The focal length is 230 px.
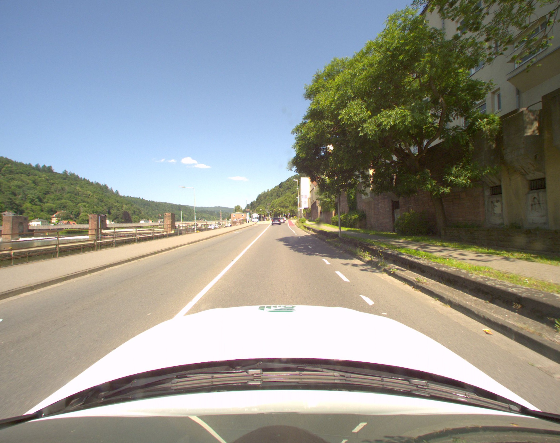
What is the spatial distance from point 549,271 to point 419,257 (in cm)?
214

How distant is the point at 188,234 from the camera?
2189 centimetres

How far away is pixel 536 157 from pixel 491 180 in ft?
6.23

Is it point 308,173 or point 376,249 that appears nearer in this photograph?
point 376,249

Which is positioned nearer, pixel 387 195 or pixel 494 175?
pixel 494 175

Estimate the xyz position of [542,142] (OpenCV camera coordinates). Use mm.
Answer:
(8381, -2496, 7523)

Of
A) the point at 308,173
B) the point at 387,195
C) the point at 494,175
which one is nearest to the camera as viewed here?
the point at 494,175

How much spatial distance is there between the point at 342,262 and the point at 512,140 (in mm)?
7032

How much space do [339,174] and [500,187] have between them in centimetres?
676

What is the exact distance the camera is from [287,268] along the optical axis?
22.6ft

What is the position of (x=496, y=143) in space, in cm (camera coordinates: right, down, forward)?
(827, -296, 893)

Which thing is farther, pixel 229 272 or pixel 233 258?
pixel 233 258

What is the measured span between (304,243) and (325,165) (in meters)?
4.87

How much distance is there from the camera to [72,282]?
20.9 ft

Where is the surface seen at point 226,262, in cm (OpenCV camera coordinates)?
(-192, 145, 813)

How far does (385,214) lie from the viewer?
712 inches

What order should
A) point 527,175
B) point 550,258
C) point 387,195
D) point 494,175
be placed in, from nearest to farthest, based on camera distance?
point 550,258 → point 527,175 → point 494,175 → point 387,195

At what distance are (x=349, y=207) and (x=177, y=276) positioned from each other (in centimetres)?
2297

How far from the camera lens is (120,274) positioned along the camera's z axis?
712cm

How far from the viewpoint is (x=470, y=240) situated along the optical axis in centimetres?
932

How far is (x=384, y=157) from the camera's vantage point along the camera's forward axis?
920 cm

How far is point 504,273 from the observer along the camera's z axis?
4.70 meters

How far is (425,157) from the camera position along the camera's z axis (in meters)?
13.1
